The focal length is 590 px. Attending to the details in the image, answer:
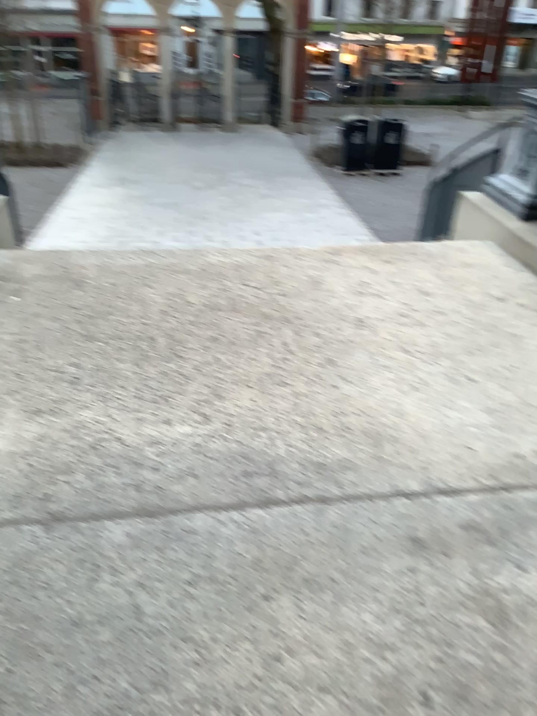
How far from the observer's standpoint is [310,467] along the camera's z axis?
6.93ft

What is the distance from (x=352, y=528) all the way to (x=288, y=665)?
496 millimetres

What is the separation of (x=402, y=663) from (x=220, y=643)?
46 cm

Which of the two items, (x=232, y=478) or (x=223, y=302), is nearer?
(x=232, y=478)

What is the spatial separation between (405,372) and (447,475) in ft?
2.24

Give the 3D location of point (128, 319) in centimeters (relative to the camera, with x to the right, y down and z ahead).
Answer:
(-72, -16, 307)

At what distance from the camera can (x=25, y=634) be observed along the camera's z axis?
1.54 m

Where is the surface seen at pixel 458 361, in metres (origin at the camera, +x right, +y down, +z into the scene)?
(0.89, 0.05, 2.76)

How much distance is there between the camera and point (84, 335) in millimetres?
2906

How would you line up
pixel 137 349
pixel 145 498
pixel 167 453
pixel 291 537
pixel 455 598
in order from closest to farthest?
pixel 455 598
pixel 291 537
pixel 145 498
pixel 167 453
pixel 137 349

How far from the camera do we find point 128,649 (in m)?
1.51

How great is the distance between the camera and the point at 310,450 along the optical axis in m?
2.19

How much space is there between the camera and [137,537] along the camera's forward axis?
1819 mm

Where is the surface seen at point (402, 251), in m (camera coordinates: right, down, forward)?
(0.91, -0.66, 3.98)

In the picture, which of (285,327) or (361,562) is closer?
(361,562)

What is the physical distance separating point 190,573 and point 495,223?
3.61 meters

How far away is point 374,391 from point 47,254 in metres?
2.38

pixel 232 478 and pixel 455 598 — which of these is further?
pixel 232 478

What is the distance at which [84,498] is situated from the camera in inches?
76.9

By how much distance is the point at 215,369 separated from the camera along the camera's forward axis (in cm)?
267

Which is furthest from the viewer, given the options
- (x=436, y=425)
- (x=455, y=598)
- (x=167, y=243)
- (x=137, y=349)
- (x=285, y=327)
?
(x=167, y=243)

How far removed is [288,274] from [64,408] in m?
1.73

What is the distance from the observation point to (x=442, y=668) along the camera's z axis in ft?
4.87
